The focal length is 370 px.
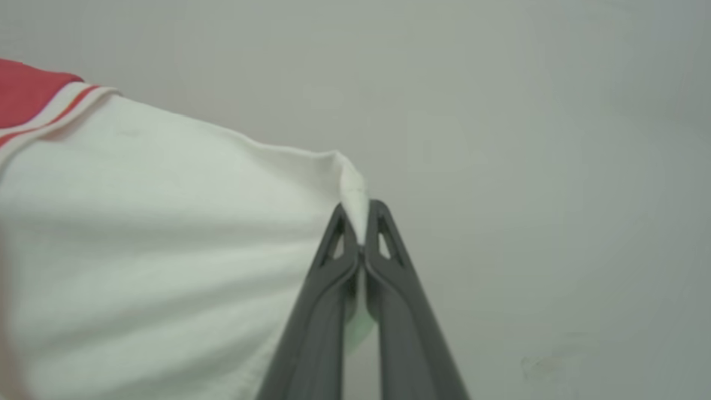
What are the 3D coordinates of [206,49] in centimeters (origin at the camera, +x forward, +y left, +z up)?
(34.5, 14.3, 14.5)

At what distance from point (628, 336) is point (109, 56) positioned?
717 mm

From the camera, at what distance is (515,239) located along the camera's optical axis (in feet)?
1.436

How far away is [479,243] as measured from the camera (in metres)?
0.434

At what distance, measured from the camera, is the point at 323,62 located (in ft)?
1.214

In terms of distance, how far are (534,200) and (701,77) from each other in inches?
8.70

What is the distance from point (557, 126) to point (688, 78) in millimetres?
150

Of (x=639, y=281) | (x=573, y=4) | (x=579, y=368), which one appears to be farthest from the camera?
(x=579, y=368)

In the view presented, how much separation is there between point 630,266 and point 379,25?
0.424 meters

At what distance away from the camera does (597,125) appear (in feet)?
1.303

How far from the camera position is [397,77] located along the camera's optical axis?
0.380 m

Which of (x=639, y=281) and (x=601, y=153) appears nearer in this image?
(x=601, y=153)

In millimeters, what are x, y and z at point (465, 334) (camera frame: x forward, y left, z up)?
(480, -143, -174)

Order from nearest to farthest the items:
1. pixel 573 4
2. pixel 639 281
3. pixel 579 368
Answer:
1. pixel 573 4
2. pixel 639 281
3. pixel 579 368

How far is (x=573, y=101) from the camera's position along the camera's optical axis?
39.0cm

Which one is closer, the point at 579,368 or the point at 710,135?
the point at 710,135

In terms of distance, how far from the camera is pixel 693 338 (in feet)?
1.635

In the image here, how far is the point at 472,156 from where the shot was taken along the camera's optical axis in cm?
40.5

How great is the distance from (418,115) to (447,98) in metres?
0.036

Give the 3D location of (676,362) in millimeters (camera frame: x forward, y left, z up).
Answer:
(514, -466, -236)

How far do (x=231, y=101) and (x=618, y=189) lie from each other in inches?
17.36

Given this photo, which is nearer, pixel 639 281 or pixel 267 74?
pixel 267 74

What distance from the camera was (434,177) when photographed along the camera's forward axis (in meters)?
0.406
